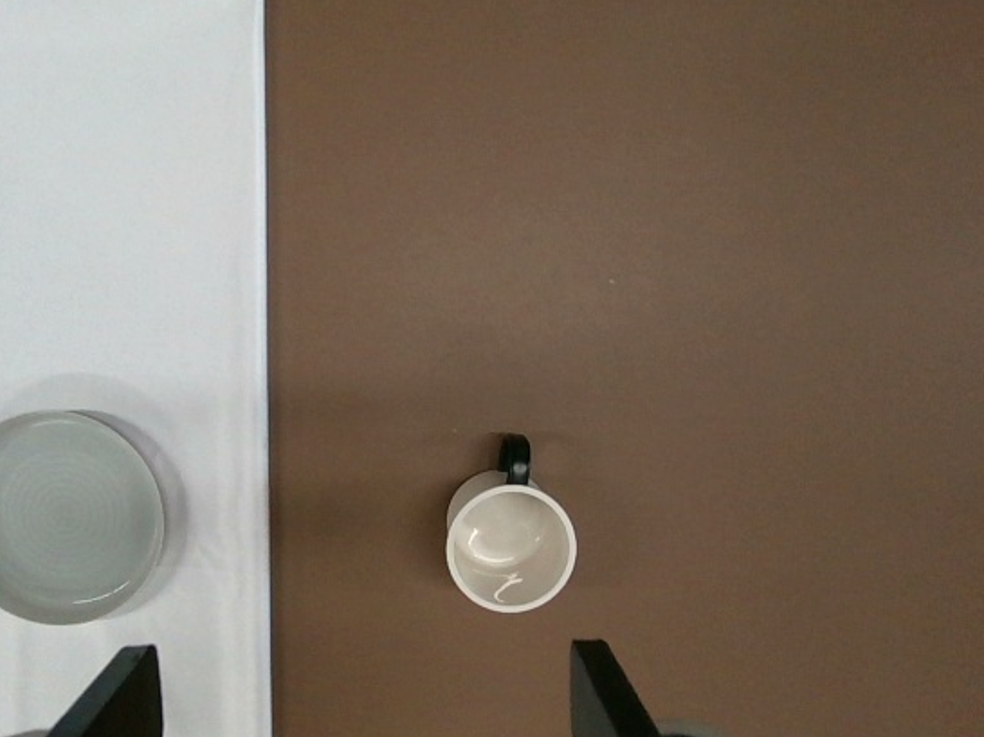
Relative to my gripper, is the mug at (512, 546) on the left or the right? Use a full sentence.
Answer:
To bring the tool in line with the mug at (512, 546), nudge it right.
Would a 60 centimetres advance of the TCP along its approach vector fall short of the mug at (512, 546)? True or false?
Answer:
false
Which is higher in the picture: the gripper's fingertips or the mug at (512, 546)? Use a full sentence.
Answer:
The mug at (512, 546) is higher in the picture.
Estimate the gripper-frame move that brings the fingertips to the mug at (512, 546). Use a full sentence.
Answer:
The gripper should go 10.0 centimetres right, 11.2 centimetres down and 41.2 centimetres forward.
